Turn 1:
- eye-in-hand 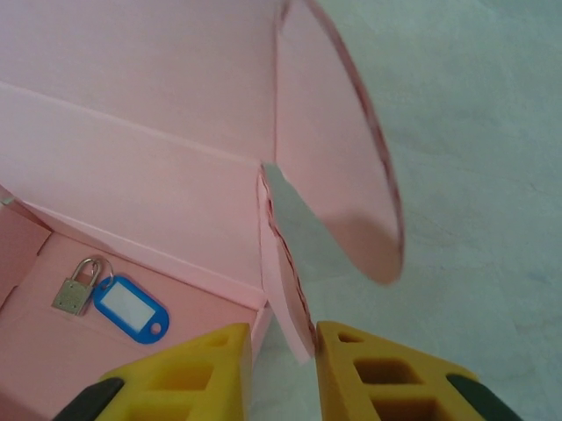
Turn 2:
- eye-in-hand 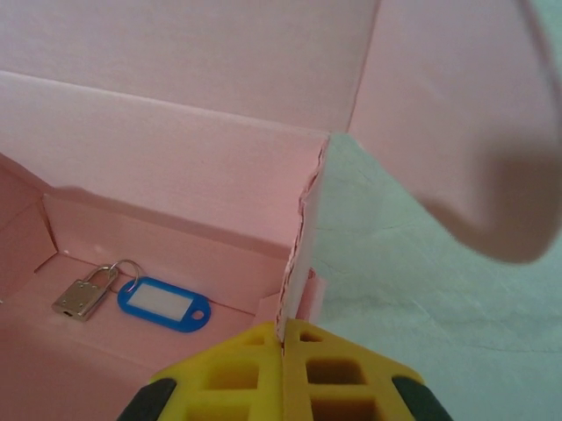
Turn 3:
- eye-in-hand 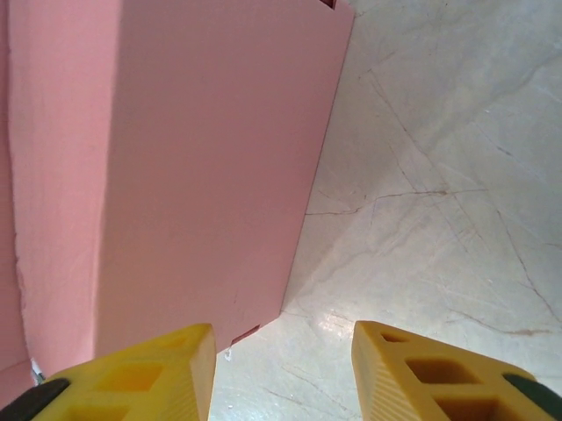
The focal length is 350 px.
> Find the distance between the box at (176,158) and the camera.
Around 9.5 cm.
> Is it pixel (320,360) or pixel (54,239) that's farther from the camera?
Pixel (320,360).
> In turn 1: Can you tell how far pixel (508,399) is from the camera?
Around 18.2 cm.
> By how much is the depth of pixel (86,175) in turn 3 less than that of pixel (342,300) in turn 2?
9.8 cm.
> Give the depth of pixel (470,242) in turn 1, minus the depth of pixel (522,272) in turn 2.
2.9 cm.
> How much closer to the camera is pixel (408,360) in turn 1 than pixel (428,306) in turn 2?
11.1 cm.
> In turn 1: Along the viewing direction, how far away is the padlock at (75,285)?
Around 19.7 cm.
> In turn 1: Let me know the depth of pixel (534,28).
Around 28.1 cm.
